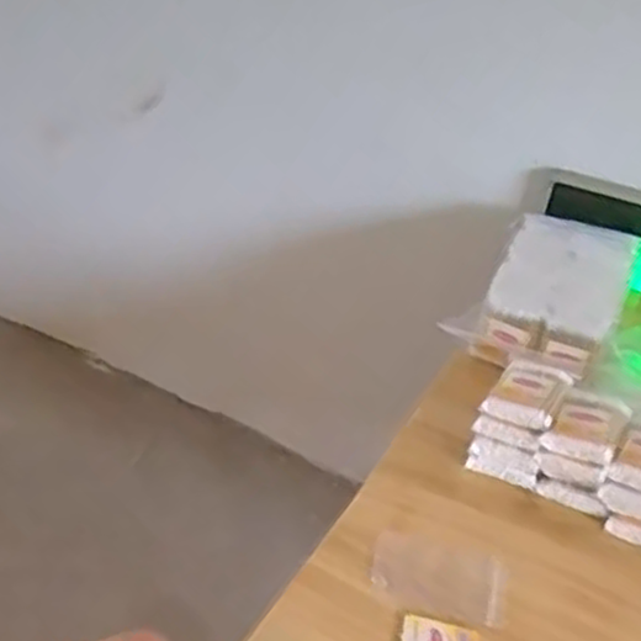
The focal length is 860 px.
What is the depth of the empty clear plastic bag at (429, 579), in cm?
66.9
